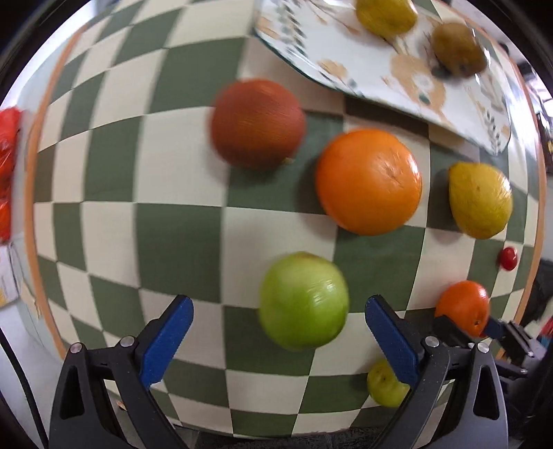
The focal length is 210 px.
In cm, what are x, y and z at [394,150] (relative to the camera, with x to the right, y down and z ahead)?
(5.7, -4.1, 8.7)

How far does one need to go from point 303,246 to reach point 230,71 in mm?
142

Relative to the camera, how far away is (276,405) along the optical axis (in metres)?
0.17

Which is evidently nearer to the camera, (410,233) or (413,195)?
(413,195)

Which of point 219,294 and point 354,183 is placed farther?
point 219,294

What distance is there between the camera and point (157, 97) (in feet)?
0.41

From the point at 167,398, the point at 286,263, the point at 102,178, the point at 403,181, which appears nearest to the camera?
the point at 403,181

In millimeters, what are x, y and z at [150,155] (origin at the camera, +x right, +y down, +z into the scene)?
(-97, -60, 132)

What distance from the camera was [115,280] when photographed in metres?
0.15

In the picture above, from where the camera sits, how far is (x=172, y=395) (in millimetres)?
173

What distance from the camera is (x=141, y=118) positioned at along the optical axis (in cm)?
12.7

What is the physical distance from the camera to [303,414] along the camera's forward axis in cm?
17.2

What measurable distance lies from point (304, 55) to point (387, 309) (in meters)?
0.17

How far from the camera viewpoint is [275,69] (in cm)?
12.1

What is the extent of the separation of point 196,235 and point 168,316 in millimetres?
72

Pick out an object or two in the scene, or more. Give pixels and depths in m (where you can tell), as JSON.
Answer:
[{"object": "reddish-brown fruit", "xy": [257, 123], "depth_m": 0.085}, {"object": "yellow fruit", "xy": [385, 15]}, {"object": "patterned oval platter", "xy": [397, 65]}, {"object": "green apple", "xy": [303, 300], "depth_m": 0.101}, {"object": "larger orange", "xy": [368, 181], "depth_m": 0.088}]

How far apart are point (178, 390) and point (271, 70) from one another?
0.32m

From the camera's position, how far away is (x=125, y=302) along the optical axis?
0.499 ft
